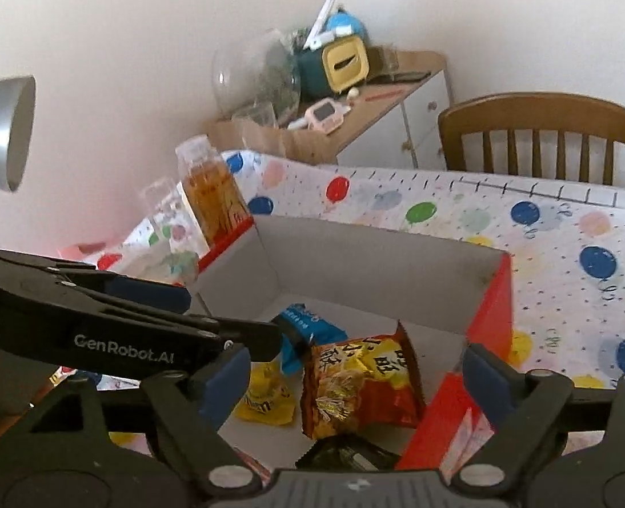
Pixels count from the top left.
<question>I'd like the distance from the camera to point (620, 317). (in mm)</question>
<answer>I'd say 314 millimetres.</answer>
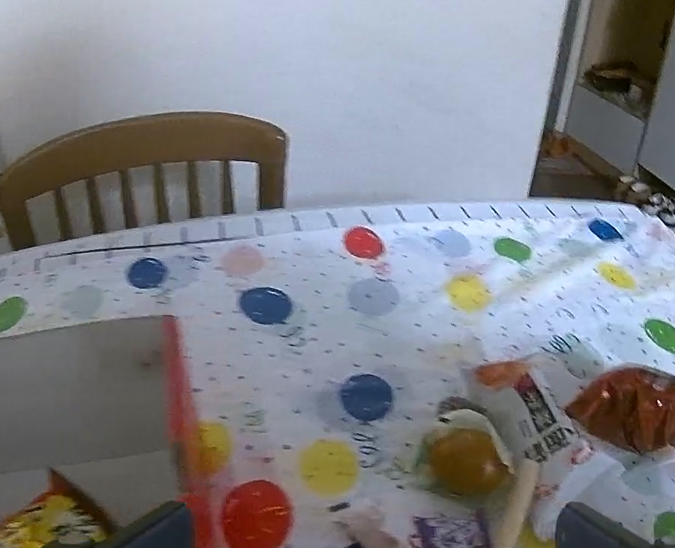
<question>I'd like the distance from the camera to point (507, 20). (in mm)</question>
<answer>I'd say 1143 millimetres.</answer>
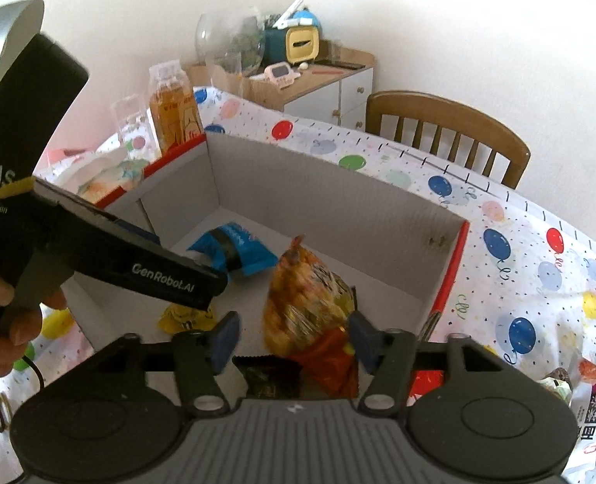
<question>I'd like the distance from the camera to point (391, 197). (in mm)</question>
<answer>I'd say 213 millimetres.</answer>
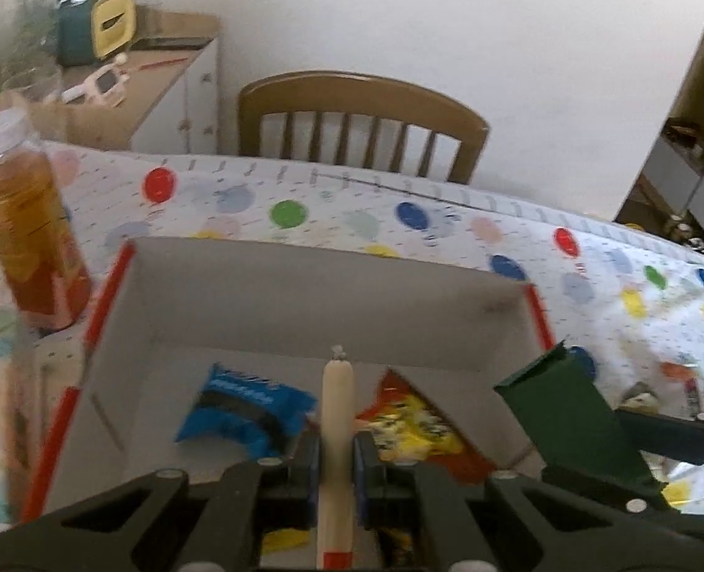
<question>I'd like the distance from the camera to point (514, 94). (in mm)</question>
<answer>I'd say 1087 millimetres.</answer>
